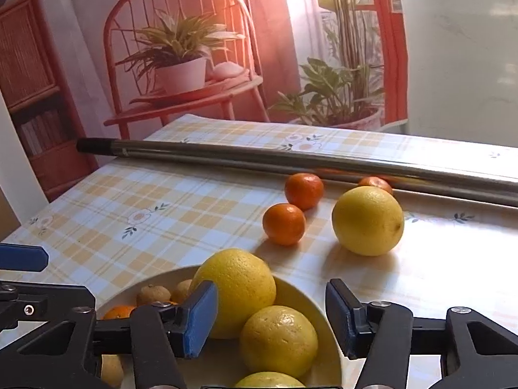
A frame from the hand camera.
Input: From the big lemon at <278, 339> to the cream ceramic plate at <219, 366>: what is the 3D move in camera-relative left/right, up/down and forward/back?
Output: left: 3.9 cm, down: 3.2 cm, forward: 3.0 cm
Input: The big lemon stays put; to reach it, must the tangerine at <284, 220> move farther from the camera or closer to it?
Output: closer
Input: Assuming the tangerine stays put, should the cream ceramic plate at <219, 366> be carried down or up in the picture to reach it?
Output: up
Input: Does the tangerine measure narrower than 8 cm? Return a boolean.
Output: true
